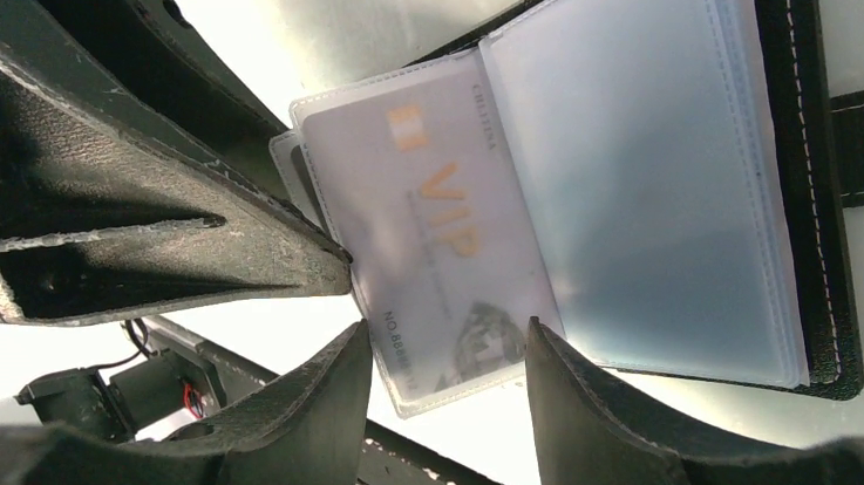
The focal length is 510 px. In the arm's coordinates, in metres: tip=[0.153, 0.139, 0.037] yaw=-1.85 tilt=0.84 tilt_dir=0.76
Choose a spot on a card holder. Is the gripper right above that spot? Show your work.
Card holder: at (827, 229)
Where the gripper would land: (449, 332)
Gap right in the picture ~ 0.077 m
Gap up in the picture ~ 0.048 m
Picture right, in the arm's axes = (cos(yaw), sin(yaw)) = (cos(-1.85), sin(-1.85)) = (-0.276, -0.961)
Picture up, in the arm's axes = (-sin(yaw), cos(yaw)) = (0.961, -0.276)
Move = gap right * picture right + gap up * picture up = 0.077 * (-0.276, -0.961) + 0.048 * (0.961, -0.276) = (0.025, -0.087) m
Target = tip + move = (0.153, 0.139) + (0.025, -0.087) = (0.178, 0.052) m
Distance to move = sqrt(0.025**2 + (-0.087)**2) = 0.091 m
Lined up (within 0.02 m)? 0.091 >= 0.02, so no
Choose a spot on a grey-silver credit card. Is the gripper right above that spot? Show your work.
Grey-silver credit card: at (446, 265)
Where the gripper would land: (449, 332)
Gap right in the picture ~ -0.002 m
Gap up in the picture ~ 0.021 m
Picture right, in the arm's axes = (cos(yaw), sin(yaw)) = (cos(-1.85), sin(-1.85)) = (-0.276, -0.961)
Picture up, in the arm's axes = (-sin(yaw), cos(yaw)) = (0.961, -0.276)
Move = gap right * picture right + gap up * picture up = -0.002 * (-0.276, -0.961) + 0.021 * (0.961, -0.276) = (0.021, -0.004) m
Target = tip + move = (0.153, 0.139) + (0.021, -0.004) = (0.174, 0.135) m
Distance to move = sqrt(0.021**2 + (-0.004)**2) = 0.021 m
Lined up (within 0.02 m)? 0.021 >= 0.02, so no
